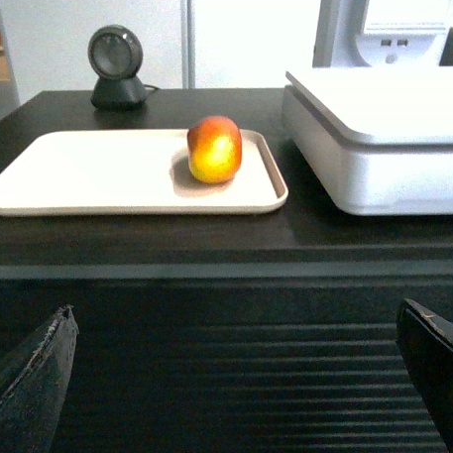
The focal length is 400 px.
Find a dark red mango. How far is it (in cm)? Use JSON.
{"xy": [215, 149], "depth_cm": 40.2}
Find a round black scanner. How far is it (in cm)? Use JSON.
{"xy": [117, 67], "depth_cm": 68.1}
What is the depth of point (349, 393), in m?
0.404
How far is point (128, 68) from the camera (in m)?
0.680
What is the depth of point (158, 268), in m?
0.341
